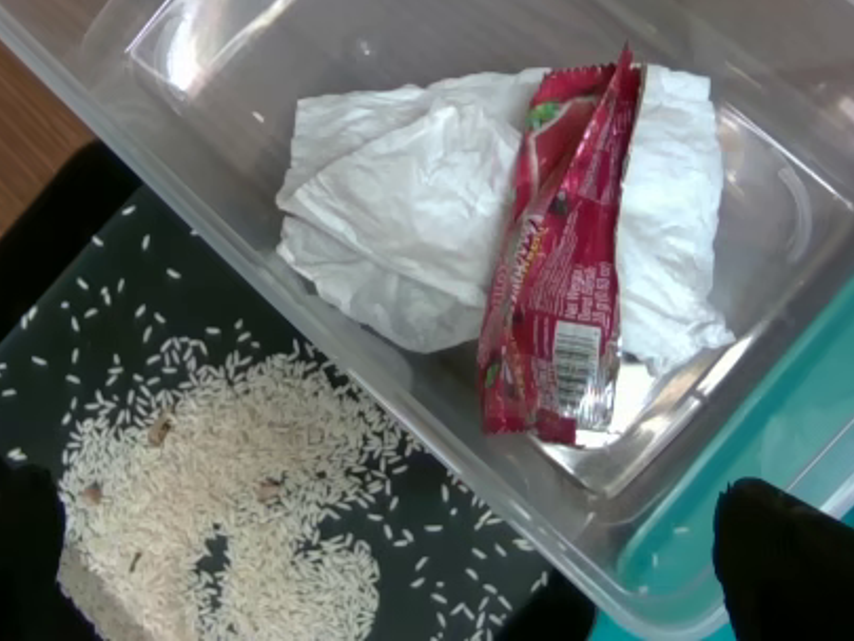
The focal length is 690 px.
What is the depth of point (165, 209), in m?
0.312
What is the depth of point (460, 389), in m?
0.263
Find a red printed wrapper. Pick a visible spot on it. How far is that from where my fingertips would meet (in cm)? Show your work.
Where the fingertips would meet: pixel (385, 506), depth ≈ 9.5 cm
Red printed wrapper: pixel (551, 317), depth ≈ 24.0 cm
Ahead = object depth − fingertip depth = 24.0 − 9.5 = 14.5 cm
Right of the fingertips ≈ 5.6 cm
Down from the fingertips ≈ -1.5 cm
Straight-line distance = √(ahead² + right² + down²) = √(14.5² + 5.6² + (-1.5)²) = 15.6 cm
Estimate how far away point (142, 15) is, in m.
0.310
